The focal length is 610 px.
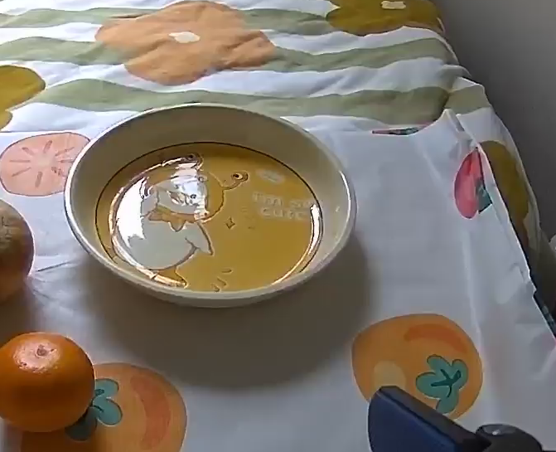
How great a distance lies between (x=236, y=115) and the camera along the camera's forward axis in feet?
1.59

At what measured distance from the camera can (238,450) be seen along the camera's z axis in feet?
1.05

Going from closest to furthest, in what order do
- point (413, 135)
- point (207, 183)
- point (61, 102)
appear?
point (207, 183) < point (413, 135) < point (61, 102)

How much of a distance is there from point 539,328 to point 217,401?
0.19m

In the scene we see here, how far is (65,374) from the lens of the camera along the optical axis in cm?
29.3

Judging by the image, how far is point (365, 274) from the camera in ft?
1.39

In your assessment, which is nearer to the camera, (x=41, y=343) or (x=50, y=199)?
(x=41, y=343)

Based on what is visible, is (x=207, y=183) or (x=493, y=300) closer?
(x=493, y=300)

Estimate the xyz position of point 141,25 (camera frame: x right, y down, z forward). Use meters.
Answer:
(-0.224, -0.344, 0.998)

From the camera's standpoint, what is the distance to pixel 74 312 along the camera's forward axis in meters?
0.37

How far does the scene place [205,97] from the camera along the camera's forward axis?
0.87m

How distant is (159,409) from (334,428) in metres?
0.10

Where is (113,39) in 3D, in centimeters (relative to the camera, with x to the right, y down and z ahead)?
(-26.0, -30.8, 95.5)

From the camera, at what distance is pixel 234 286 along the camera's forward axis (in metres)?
0.39

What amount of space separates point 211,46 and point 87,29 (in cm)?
21.5

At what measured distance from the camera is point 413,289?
1.372 ft

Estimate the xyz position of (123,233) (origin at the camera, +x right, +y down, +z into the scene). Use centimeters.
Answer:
(-10.5, 0.5, 41.4)

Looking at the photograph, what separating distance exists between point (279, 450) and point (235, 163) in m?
0.23

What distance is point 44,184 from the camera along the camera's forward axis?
0.45 metres

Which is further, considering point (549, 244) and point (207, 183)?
point (549, 244)

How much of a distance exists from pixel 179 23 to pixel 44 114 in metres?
0.34

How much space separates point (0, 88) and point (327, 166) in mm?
596

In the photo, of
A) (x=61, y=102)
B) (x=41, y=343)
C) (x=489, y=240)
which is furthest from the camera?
(x=61, y=102)
